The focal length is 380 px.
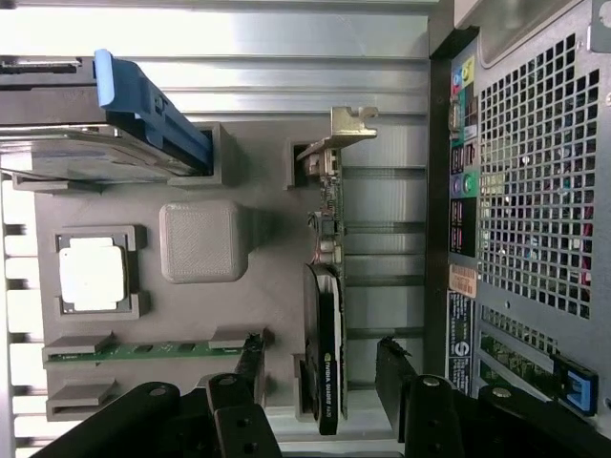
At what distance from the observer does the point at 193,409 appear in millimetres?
95

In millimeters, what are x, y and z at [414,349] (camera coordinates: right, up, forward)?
(83, -88, 282)

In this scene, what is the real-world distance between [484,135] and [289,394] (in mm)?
218

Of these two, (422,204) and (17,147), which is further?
(422,204)

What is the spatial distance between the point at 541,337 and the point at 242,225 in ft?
0.47

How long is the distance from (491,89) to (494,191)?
0.06 meters

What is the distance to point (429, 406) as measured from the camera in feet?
0.29

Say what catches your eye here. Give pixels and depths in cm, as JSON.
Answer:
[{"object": "processor chip", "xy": [92, 274], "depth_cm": 25.3}, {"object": "gpu", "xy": [326, 286], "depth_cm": 20.0}, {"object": "gray holder tray", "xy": [195, 243], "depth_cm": 13.1}, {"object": "memory stick", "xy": [142, 351], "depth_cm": 25.5}, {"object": "hard drive", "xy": [106, 156], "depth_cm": 16.4}, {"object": "slatted bench", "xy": [286, 39], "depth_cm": 27.1}]

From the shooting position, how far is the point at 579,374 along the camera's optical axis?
5.54 inches

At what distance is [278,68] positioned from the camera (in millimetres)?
272

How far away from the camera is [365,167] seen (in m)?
0.28

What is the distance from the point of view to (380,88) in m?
0.28

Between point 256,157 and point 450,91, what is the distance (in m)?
0.14

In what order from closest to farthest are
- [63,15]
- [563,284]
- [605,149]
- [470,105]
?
[605,149]
[563,284]
[470,105]
[63,15]

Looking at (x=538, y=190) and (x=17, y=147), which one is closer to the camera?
(x=17, y=147)

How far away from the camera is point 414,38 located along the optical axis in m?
0.27

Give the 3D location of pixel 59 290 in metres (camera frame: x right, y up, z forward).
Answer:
(-0.174, -0.041, 0.265)

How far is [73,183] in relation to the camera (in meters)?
0.23
